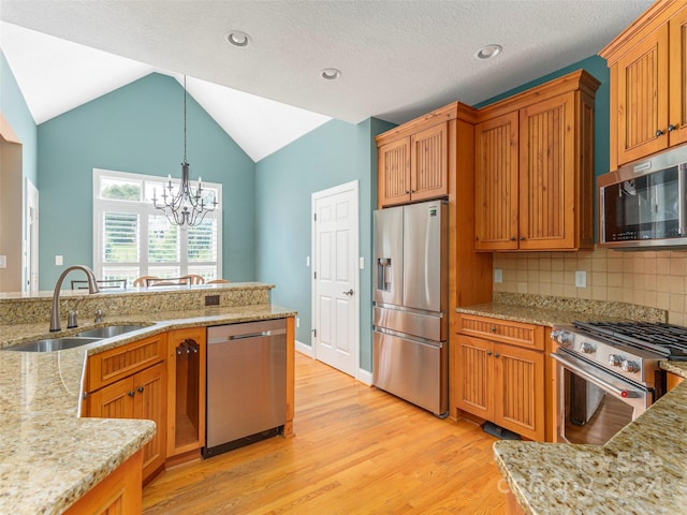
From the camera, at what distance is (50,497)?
0.55m

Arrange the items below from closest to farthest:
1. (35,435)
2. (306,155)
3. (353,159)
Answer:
(35,435) < (353,159) < (306,155)

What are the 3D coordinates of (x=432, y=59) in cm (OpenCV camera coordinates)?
(63, -141, 241)

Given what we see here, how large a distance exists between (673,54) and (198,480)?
3.31 m

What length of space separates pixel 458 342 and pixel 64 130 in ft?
18.9

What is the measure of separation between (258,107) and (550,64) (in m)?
3.63

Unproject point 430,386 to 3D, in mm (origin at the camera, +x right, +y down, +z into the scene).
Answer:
(720, 1065, 2779)

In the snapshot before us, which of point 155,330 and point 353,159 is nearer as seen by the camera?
point 155,330

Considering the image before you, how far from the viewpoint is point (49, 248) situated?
463cm

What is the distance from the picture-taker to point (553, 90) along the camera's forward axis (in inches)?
91.2

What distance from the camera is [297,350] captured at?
479 centimetres

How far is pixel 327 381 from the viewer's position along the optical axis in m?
3.58

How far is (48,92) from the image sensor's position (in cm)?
397

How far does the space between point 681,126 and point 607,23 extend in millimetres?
938

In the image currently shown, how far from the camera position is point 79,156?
4801 mm

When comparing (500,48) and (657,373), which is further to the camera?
(500,48)

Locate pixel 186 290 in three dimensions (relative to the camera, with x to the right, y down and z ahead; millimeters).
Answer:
(-1199, 250, 2572)

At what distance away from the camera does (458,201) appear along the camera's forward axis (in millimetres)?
2744

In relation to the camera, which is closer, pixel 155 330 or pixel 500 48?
pixel 155 330

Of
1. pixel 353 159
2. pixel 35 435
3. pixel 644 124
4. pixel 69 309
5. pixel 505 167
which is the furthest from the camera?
pixel 353 159

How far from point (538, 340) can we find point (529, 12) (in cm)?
196

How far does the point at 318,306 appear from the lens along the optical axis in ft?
14.3

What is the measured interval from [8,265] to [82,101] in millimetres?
2640
